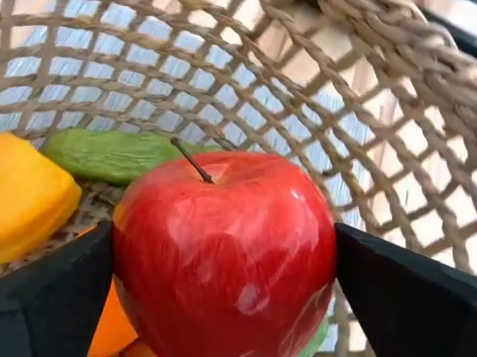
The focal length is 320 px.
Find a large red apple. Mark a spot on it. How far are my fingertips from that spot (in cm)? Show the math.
Where the fingertips would meet: at (229, 235), depth ≈ 10.9 cm
Large red apple: at (226, 242), depth ≈ 8.0 cm
Forward = object depth − fingertip depth = 8.0 − 10.9 = -2.9 cm
Right of the fingertips ≈ -0.4 cm
Down from the fingertips ≈ -0.3 cm
Distance = √(forward² + right² + down²) = √((-2.9)² + (-0.4)² + (-0.3)²) = 2.9 cm
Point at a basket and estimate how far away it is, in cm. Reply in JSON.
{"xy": [341, 88], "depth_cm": 19.2}
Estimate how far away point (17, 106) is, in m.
0.229
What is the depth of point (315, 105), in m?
0.210
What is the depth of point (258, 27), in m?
0.197
